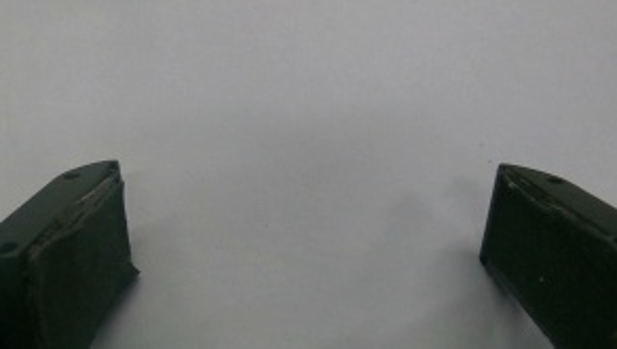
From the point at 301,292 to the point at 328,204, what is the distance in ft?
0.079

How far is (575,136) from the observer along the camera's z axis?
0.129 metres

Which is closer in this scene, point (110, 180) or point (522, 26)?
point (110, 180)

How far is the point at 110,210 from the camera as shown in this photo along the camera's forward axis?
8.5 cm

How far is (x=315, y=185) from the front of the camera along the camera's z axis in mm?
116

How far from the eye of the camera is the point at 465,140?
0.125 m

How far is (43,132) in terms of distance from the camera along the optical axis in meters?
0.117

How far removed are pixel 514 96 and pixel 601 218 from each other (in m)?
0.075

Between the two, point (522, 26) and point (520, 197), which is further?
point (522, 26)

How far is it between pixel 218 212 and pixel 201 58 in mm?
52

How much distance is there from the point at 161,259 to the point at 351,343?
4.6 cm

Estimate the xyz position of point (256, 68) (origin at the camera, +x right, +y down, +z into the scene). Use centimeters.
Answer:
(-1.6, -3.1, 13.6)

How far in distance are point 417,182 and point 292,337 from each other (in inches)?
2.01

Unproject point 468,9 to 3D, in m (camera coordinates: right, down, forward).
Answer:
(0.053, -0.055, 0.161)

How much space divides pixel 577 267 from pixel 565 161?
0.225 ft

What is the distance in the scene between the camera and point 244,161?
0.378ft

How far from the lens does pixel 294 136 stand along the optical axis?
12.1cm

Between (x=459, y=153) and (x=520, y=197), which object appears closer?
(x=520, y=197)

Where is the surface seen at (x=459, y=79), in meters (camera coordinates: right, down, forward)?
(0.044, -0.028, 0.139)

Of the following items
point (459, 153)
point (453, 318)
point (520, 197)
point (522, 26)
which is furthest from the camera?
point (522, 26)

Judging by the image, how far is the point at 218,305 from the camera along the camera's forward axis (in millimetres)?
98

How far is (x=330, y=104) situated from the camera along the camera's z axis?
129mm

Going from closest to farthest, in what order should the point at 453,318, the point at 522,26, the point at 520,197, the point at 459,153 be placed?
the point at 520,197 < the point at 453,318 < the point at 459,153 < the point at 522,26
